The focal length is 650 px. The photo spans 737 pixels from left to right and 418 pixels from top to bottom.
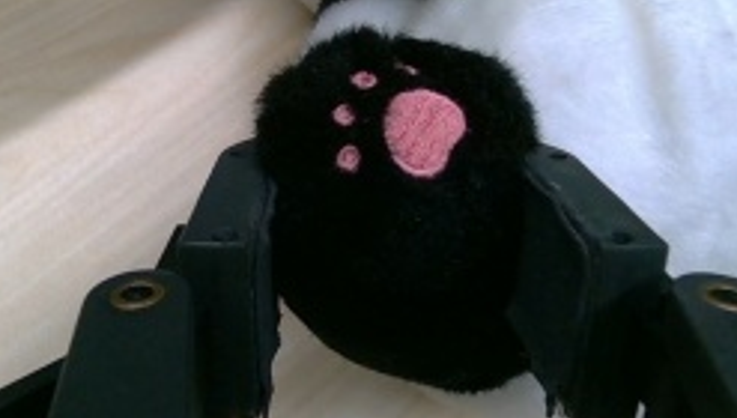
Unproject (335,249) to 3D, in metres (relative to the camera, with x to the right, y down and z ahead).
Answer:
(-0.005, 0.006, 0.094)

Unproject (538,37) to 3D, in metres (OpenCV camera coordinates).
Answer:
(0.031, -0.032, 0.119)

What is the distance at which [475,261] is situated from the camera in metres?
0.095

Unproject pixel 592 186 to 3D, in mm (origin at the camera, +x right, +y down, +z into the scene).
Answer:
(31, -3, 91)

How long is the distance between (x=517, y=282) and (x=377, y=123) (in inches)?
1.24

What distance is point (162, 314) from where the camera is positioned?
0.227 ft

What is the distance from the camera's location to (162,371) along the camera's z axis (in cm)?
6.1

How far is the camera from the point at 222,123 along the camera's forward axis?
0.682 feet

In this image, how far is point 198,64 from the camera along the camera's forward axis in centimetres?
21.4

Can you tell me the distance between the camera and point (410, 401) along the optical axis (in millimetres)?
187

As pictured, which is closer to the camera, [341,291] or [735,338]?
[735,338]

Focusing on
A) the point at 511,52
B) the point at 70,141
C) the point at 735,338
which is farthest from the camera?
the point at 70,141

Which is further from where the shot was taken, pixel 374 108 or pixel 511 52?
pixel 511 52

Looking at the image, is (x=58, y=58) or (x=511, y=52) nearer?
(x=511, y=52)

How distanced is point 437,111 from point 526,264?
2.5 centimetres

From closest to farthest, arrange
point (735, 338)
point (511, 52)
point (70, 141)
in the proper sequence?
1. point (735, 338)
2. point (511, 52)
3. point (70, 141)

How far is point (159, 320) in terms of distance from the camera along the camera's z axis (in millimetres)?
68

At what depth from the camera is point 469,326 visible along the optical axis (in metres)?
0.100

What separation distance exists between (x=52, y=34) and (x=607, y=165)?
0.180 m

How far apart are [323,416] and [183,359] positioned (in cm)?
12.5

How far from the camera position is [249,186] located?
3.62 inches

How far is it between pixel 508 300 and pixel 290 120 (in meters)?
0.042
